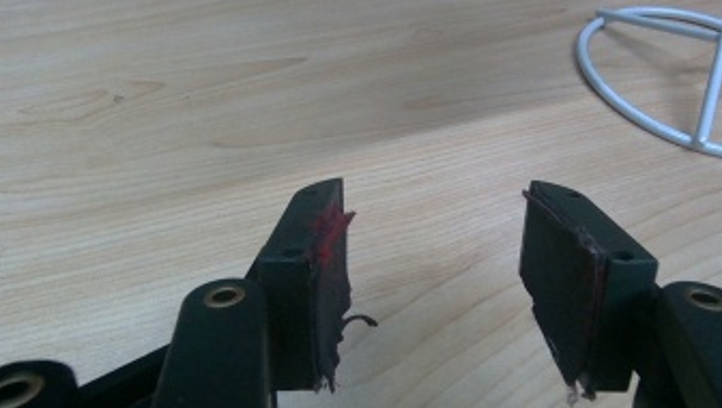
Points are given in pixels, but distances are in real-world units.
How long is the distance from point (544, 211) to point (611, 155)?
143 mm

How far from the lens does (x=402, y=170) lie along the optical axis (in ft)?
0.66

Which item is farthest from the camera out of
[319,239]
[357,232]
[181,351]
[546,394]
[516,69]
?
[516,69]

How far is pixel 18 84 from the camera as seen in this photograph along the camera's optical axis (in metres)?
0.23

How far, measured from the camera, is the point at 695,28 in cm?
25.1

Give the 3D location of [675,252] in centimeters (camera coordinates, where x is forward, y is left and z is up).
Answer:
(17.7, -12.6, -1.9)

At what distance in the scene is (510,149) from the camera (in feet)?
0.70

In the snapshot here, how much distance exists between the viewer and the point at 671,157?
0.692 feet

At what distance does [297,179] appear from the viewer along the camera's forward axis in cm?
19.8

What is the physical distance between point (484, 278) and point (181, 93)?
0.17 metres

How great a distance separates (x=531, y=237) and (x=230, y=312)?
0.229ft

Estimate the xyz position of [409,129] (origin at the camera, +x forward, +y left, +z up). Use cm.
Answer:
(21.9, -2.3, 3.5)

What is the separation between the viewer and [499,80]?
0.25 meters

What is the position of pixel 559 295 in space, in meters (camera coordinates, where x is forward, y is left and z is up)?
(0.089, -0.039, -0.018)

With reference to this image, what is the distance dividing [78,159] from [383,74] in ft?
0.48

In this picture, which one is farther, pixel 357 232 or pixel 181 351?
pixel 357 232

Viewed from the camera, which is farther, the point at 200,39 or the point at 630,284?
the point at 200,39

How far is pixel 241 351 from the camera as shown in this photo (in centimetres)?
6.2

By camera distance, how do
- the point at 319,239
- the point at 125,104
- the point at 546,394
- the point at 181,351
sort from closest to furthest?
the point at 181,351 → the point at 319,239 → the point at 546,394 → the point at 125,104

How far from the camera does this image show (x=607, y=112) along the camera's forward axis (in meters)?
0.23

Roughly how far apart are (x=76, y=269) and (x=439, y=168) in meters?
0.14

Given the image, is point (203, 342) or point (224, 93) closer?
point (203, 342)
